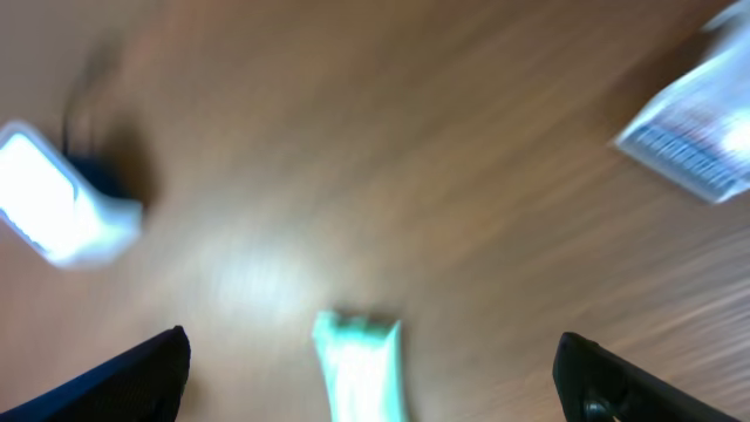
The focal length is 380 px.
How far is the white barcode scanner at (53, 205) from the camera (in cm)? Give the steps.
Actual size: about 10.0 cm
Edges: (28, 241), (83, 163)
Apparent size = sqrt((83 - 28)^2 + (241 - 163)^2) = 95 px
Depth = focal length * actual size / apparent size = 380 * 10.0 / 95 = 40.0 cm
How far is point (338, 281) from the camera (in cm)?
37.0
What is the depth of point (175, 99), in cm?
41.6
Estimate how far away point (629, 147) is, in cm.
28.1
